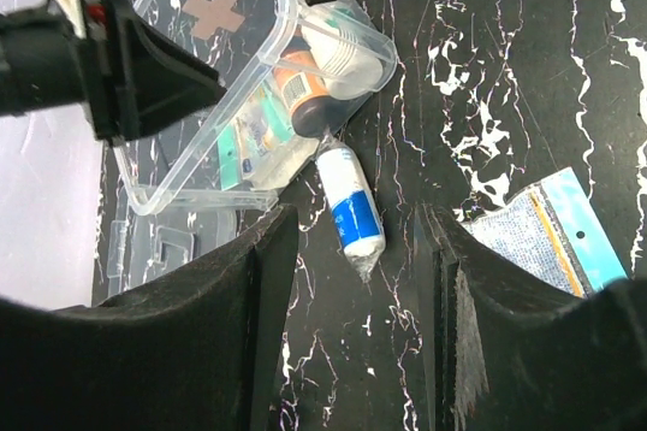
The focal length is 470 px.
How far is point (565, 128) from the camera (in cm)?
29.1
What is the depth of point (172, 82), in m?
0.330
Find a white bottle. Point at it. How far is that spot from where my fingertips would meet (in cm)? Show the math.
Where the fingertips would meet: at (355, 213), depth ≈ 14.9 cm
White bottle: at (346, 188), depth ≈ 35.9 cm
Forward = object depth - fingertip depth = 35.9 - 14.9 = 21.0 cm
Right of the fingertips ≈ -1.8 cm
Down from the fingertips ≈ 0.5 cm
Straight-line distance = √(forward² + right² + down²) = √(21.0² + (-1.8)² + 0.5²) = 21.1 cm
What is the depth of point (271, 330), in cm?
11.4
